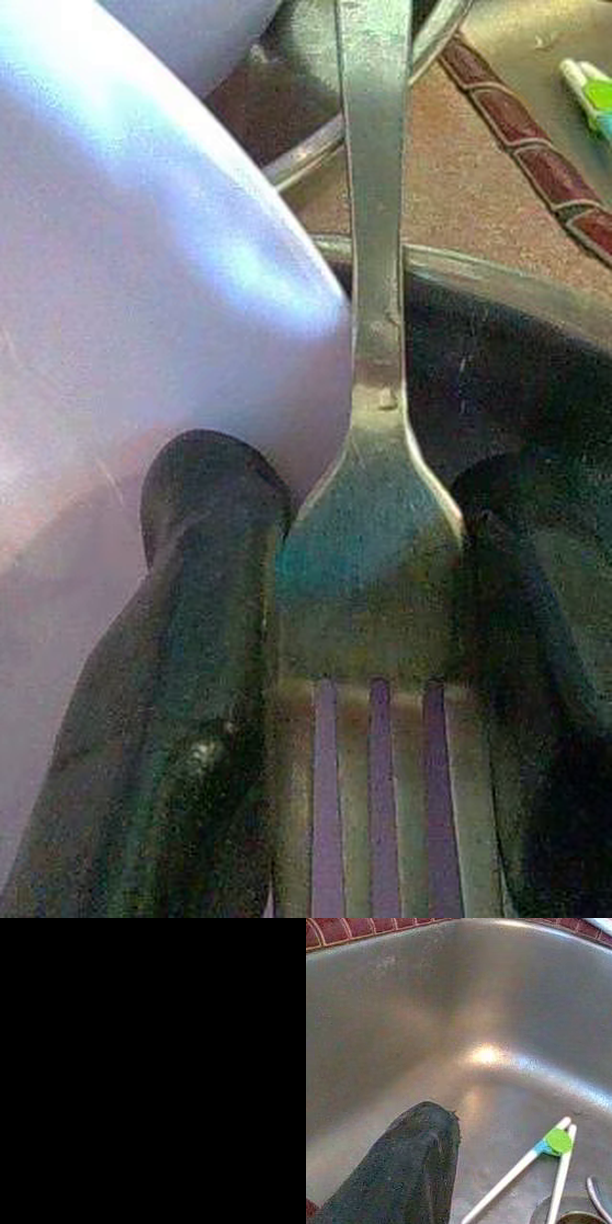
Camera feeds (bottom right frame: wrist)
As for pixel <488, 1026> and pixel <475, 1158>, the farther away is pixel <488, 1026>.
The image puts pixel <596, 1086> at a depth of 0.401 meters.
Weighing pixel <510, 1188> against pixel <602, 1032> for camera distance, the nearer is pixel <510, 1188>.
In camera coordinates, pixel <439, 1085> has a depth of 0.389 meters.
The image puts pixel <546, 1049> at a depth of 0.413 meters.
